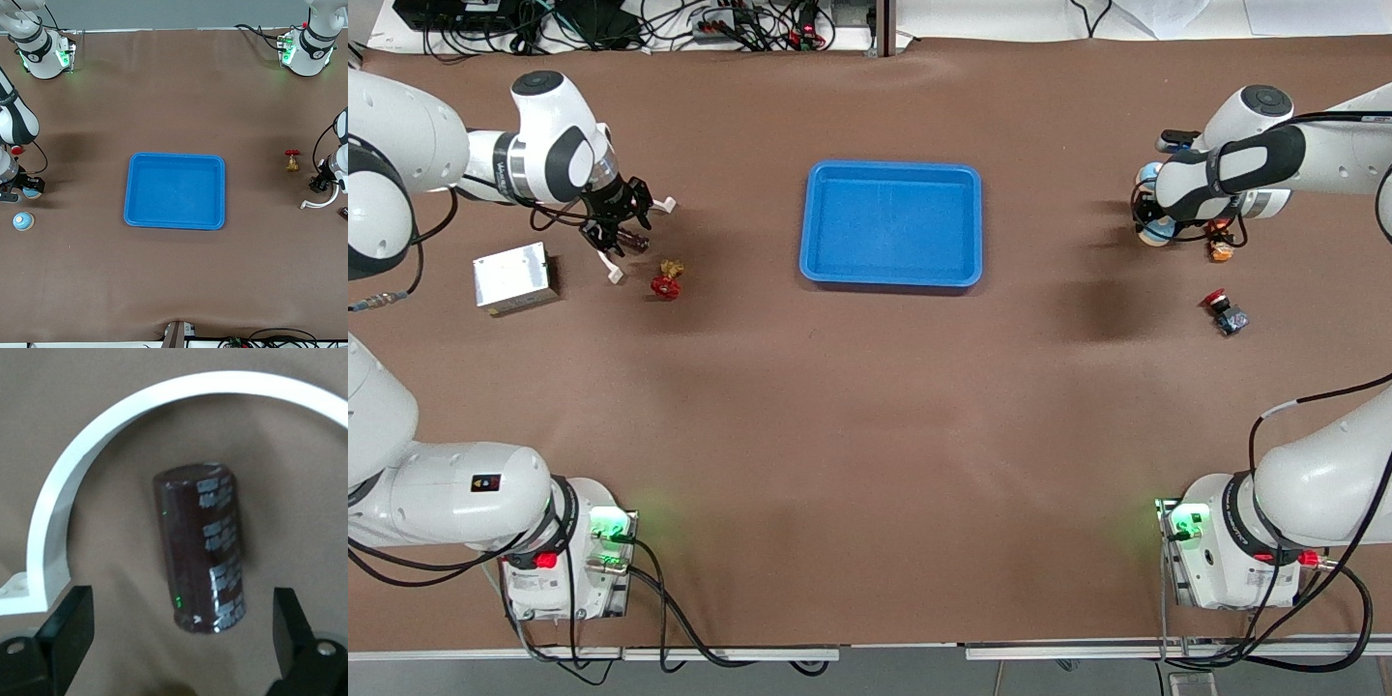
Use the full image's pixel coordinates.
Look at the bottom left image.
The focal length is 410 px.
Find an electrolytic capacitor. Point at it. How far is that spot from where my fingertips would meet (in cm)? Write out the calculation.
Where the fingertips would meet: pixel (182, 617), depth ~ 16.4 cm
Electrolytic capacitor: pixel (203, 547), depth ~ 14.8 cm
Forward = object depth - fingertip depth = 14.8 - 16.4 = -1.6 cm
Right of the fingertips ~ 0.9 cm
Down from the fingertips ~ -3.2 cm
Straight-line distance = sqrt(forward**2 + right**2 + down**2) = sqrt((-1.6)**2 + 0.9**2 + (-3.2)**2) = 3.7 cm
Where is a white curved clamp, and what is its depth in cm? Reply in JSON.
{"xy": [247, 390], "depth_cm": 14.6}
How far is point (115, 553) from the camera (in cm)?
18.4
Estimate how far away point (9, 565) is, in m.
0.191
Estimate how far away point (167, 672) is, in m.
0.194
